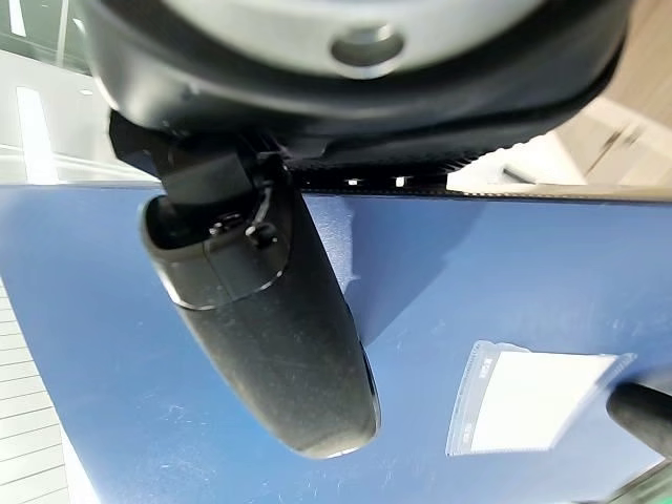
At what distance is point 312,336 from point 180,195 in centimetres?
3.8

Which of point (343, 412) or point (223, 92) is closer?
point (223, 92)

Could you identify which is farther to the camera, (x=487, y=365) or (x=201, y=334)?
(x=487, y=365)

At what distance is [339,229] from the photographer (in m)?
0.092

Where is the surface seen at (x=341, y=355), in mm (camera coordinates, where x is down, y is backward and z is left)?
(22, -75, -2)

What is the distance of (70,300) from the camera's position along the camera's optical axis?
0.103 metres

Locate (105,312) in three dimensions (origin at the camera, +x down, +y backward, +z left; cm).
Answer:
(1.7, -10.6, 7.6)

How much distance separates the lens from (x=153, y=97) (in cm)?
4.8

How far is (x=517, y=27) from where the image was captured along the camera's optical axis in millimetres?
43

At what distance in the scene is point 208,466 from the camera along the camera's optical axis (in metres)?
0.155

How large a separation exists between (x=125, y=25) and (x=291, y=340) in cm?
5.7

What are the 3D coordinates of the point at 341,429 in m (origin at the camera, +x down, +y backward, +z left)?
(0.044, -0.083, -0.002)

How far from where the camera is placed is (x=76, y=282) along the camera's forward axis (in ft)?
0.327

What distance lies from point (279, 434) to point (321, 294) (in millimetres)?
40

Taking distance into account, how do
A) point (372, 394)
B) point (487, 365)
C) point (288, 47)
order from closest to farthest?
point (288, 47) < point (372, 394) < point (487, 365)

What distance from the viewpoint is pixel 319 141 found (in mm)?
58

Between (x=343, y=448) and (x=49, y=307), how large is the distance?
10.3 cm

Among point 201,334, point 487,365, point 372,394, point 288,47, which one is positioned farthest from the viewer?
point 487,365

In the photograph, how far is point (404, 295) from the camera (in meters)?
0.107

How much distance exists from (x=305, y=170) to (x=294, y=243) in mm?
23

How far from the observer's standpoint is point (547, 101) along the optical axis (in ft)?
0.176

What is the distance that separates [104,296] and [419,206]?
0.103 meters
